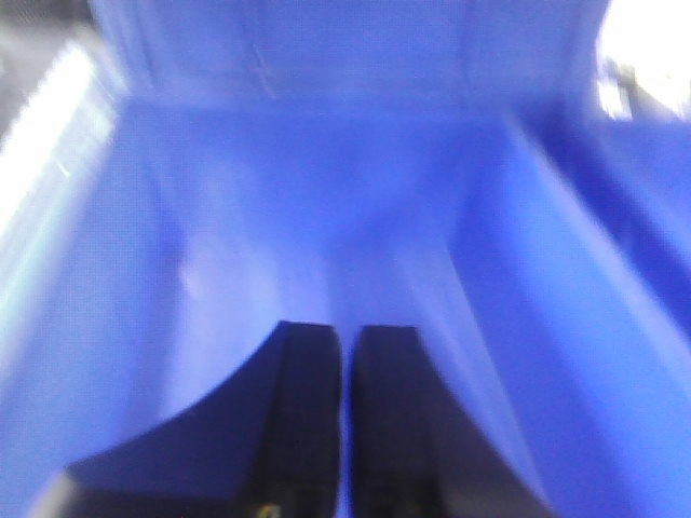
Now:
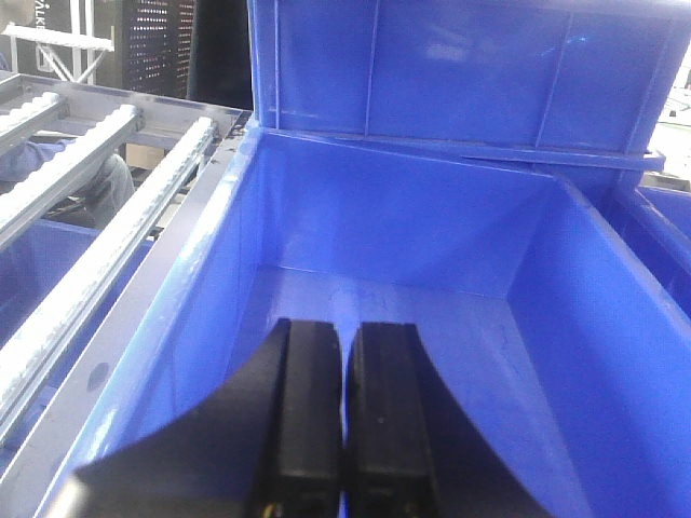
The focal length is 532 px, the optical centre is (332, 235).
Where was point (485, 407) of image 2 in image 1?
hidden
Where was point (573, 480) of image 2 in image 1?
[530, 467]
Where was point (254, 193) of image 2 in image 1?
[130, 175]
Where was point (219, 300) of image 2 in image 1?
[85, 343]
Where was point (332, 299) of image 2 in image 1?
[250, 281]
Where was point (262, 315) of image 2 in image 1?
[168, 316]
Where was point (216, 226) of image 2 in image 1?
[52, 259]
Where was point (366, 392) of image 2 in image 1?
on the gripper
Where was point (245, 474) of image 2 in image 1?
on the gripper
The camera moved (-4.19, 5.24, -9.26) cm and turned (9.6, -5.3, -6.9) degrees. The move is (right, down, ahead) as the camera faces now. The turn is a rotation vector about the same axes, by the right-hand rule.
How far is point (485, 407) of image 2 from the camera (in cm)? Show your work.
In image 1: hidden, so can't triangulate
Estimated depth ≈ 50.9 cm
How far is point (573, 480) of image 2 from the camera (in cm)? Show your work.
In image 1: (530, 467)
Lens distortion: small
Corrected for the turn = (530, 467) rotated by (-9.6, 5.3, 6.9) degrees = (572, 625)
Parallax in y = 625 - 480 = 145 px
Pixels from centre = 625 - 235 = 390 px
Depth = (focal length * move down - pixels from centre * move ahead) / parallax = (532 * 5.24 - 390 * (-9.26)) / 145 = (2787.68 - (-3611.4)) / 145 = 6399.08 / 145 = 44.1 cm
